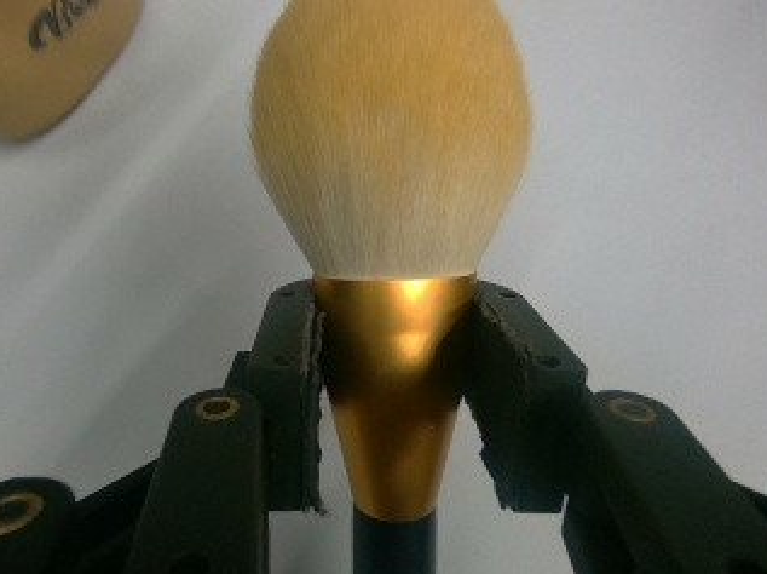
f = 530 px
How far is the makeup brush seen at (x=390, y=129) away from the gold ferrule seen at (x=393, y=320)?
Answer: Around 0.03 meters.
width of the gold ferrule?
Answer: Around 0.02 meters.
